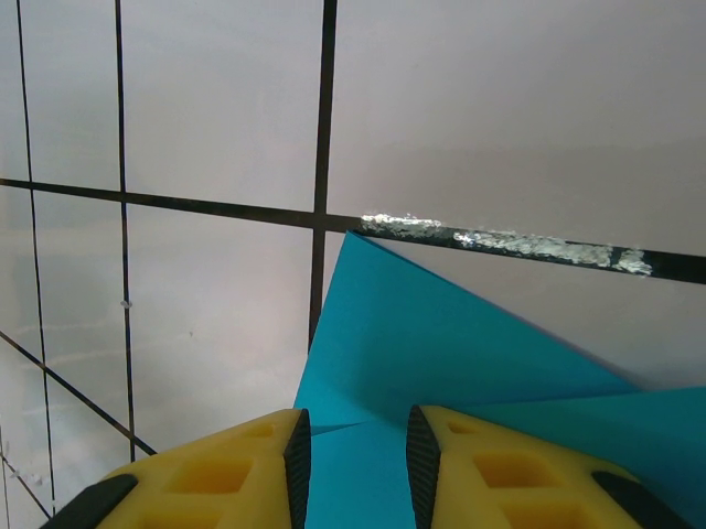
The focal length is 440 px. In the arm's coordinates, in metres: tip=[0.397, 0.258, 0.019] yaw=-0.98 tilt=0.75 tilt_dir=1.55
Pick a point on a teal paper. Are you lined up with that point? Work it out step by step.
Teal paper: pixel (405, 338)
Where the gripper would land if it went straight down: (378, 420)
Offset right in the image ≈ 0.008 m
Offset up in the image ≈ 0.020 m
Image right, in the arm's axes = (cos(yaw), sin(yaw)) = (cos(-0.98), sin(-0.98)) = (0.557, -0.830)
Image up, in the arm's axes = (-sin(yaw), cos(yaw)) = (0.830, 0.557)
Move = offset right × image right + offset up × image up = 0.008 × (0.557, -0.830) + 0.020 × (0.830, 0.557) = (0.021, 0.005) m
New position = tip + move = (0.397, 0.258) + (0.021, 0.005) = (0.418, 0.263) m
Distance to move = √(0.021² + 0.005²) = 0.022 m
Lined up (within 0.02 m)? 0.022 ≥ 0.02, so no
